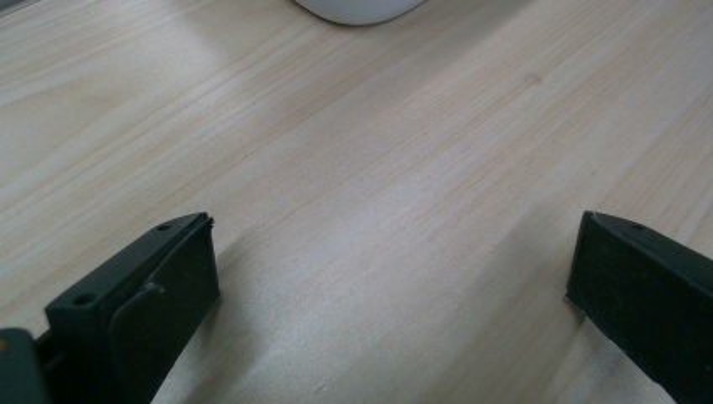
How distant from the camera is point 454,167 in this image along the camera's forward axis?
115mm

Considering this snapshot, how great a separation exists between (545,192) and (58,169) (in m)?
0.152

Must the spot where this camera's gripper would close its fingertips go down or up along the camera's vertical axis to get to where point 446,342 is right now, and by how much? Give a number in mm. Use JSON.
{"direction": "down", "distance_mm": 28}

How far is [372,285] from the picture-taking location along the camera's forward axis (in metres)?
0.099

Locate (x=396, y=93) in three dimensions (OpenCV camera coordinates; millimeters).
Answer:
(14, -38, 128)

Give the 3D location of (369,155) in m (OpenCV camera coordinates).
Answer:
(0.004, -0.015, 0.117)

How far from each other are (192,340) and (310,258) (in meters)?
0.036

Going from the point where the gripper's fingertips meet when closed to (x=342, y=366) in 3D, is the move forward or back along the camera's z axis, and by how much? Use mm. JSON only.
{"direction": "back", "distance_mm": 23}

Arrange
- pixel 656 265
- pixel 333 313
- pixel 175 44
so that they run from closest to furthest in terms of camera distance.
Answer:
pixel 656 265 → pixel 333 313 → pixel 175 44

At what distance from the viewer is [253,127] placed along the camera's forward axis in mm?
121

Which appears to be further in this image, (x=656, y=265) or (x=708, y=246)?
(x=708, y=246)

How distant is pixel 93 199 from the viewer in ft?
0.359

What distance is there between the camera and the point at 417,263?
0.334 feet

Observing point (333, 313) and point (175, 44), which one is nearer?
point (333, 313)

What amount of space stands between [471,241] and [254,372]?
2.66 inches

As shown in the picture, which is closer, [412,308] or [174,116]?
[412,308]

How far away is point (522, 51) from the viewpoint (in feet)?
0.453

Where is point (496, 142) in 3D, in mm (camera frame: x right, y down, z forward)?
(46, -20, 120)

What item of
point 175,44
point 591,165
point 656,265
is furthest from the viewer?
point 175,44

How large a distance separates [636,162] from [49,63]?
0.208 metres

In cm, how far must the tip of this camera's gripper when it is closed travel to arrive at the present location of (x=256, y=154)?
4.8

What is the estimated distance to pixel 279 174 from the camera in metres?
0.114

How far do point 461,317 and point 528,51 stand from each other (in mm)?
104

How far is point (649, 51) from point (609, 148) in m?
0.053

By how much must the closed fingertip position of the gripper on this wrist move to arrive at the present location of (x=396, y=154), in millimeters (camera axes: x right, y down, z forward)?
(3, -23, 4)

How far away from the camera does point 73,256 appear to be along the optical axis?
0.102 metres

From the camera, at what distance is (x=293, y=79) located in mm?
131
